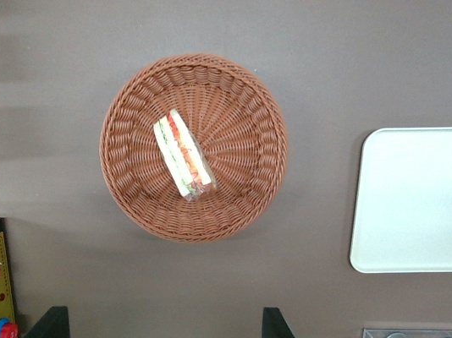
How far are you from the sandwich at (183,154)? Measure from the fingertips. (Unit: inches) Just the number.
13.2

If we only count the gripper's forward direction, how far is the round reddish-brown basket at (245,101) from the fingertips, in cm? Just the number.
38.7

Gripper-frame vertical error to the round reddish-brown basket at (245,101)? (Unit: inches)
6.2 up

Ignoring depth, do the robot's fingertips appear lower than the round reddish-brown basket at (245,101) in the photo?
yes

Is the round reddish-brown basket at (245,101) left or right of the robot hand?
right

